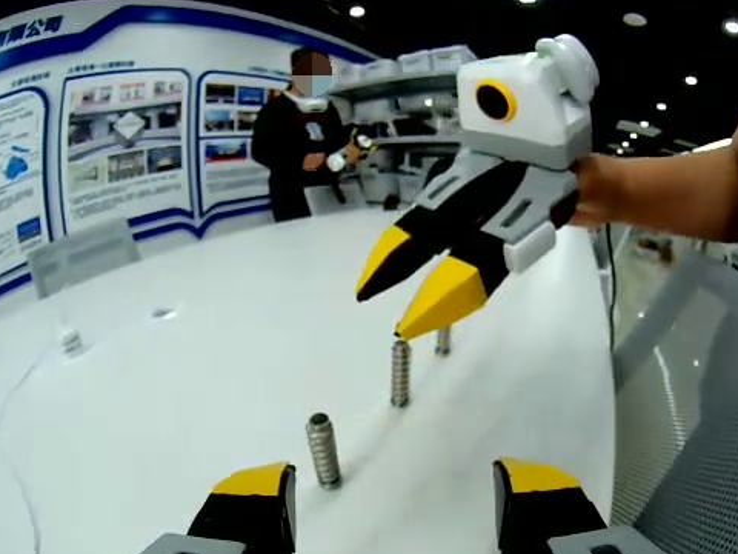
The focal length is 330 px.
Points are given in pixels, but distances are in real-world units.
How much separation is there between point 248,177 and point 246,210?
10.35 inches

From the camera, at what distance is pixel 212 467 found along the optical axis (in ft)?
0.612

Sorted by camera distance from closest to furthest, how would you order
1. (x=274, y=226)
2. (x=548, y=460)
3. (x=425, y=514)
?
(x=425, y=514)
(x=548, y=460)
(x=274, y=226)

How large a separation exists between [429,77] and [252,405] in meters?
2.603

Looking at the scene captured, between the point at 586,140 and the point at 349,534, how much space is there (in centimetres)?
27.1

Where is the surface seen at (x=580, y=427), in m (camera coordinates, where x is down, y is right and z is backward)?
(0.120, 0.175, -0.207)

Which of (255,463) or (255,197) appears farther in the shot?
(255,197)

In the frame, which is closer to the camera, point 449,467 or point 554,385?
point 449,467

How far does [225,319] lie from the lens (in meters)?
0.430

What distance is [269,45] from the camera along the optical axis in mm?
2152

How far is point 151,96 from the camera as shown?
1575 millimetres

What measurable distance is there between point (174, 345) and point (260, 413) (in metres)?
0.194

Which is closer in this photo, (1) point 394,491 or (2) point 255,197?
(1) point 394,491

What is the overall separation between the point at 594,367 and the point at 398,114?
343.7cm

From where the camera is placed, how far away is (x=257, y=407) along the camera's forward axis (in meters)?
0.255

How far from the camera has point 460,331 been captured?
1.246ft

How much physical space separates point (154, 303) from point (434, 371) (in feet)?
1.635

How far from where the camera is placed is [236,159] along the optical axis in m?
2.283

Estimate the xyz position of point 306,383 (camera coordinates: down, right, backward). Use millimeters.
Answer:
(99, -59, -289)

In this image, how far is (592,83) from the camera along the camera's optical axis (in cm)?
12.8

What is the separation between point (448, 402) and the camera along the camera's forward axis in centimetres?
25.7

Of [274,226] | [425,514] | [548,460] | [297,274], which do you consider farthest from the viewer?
[274,226]

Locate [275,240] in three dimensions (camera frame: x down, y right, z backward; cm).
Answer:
(-11.4, -28.3, -96.5)
